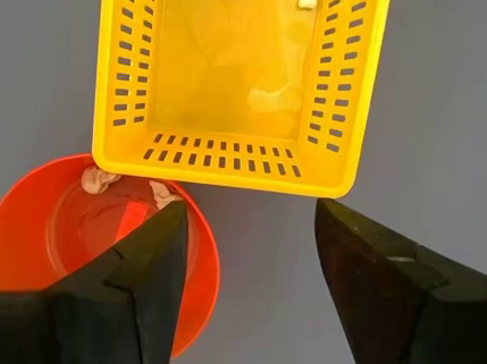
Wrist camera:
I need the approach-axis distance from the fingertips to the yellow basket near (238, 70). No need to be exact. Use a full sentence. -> Along the tool axis, the yellow basket near (238, 70) sits beyond the tool tip by 0.11 m.
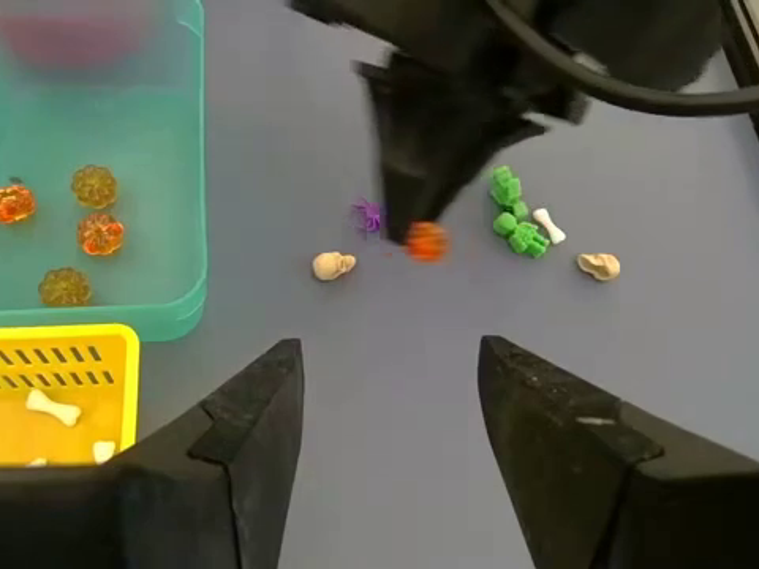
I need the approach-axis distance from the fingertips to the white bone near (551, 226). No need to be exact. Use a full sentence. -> Along the tool axis, the white bone near (551, 226) sits beyond the tool tip by 0.22 m.
